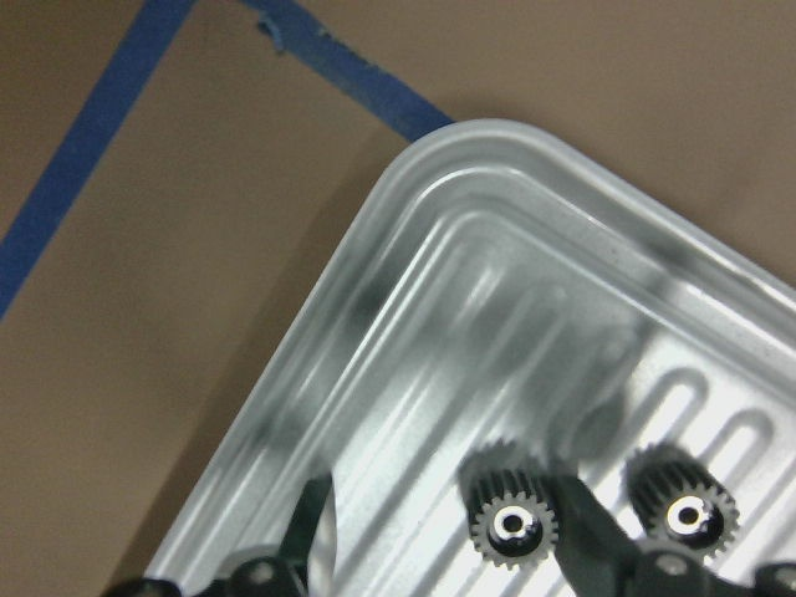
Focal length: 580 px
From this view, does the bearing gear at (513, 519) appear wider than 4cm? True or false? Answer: false
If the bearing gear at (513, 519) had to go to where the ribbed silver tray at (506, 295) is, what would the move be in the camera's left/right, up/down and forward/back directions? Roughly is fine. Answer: 0cm left, then 5cm up, then 0cm back
